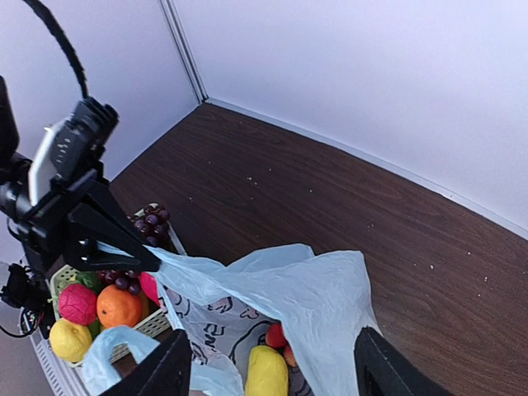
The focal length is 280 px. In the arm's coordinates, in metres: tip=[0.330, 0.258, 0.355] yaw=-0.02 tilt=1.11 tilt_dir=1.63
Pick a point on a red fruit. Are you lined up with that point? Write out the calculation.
Red fruit: at (275, 340)
Going straight down, the gripper lands at: (309, 377)
Gap right in the picture ≈ -0.044 m
Gap up in the picture ≈ 0.057 m
Picture right, in the arm's axes = (cos(yaw), sin(yaw)) = (cos(-0.02), sin(-0.02)) = (1.000, -0.020)
Picture up, in the arm's axes = (-sin(yaw), cos(yaw)) = (0.020, 1.000)
Move = gap right × picture right + gap up × picture up = -0.044 × (1.000, -0.020) + 0.057 × (0.020, 1.000) = (-0.043, 0.058) m
New position = tip + move = (0.330, 0.258) + (-0.043, 0.058) = (0.287, 0.316) m
Length of the move = √((-0.043)² + 0.058²) = 0.072 m
Lined up (within 0.02 m)? 0.072 ≥ 0.02, so no
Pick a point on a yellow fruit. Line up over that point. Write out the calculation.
Yellow fruit: at (70, 338)
Going straight down, the gripper lands at: (309, 377)
Gap right in the picture ≈ -0.349 m
Gap up in the picture ≈ 0.017 m
Picture right, in the arm's axes = (cos(yaw), sin(yaw)) = (cos(-0.02), sin(-0.02)) = (1.000, -0.020)
Picture up, in the arm's axes = (-sin(yaw), cos(yaw)) = (0.020, 1.000)
Move = gap right × picture right + gap up × picture up = -0.349 × (1.000, -0.020) + 0.017 × (0.020, 1.000) = (-0.349, 0.024) m
New position = tip + move = (0.330, 0.258) + (-0.349, 0.024) = (-0.019, 0.282) m
Length of the move = √((-0.349)² + 0.024²) = 0.350 m
Lined up already (within 0.02 m)? 0.350 ≥ 0.02, so no
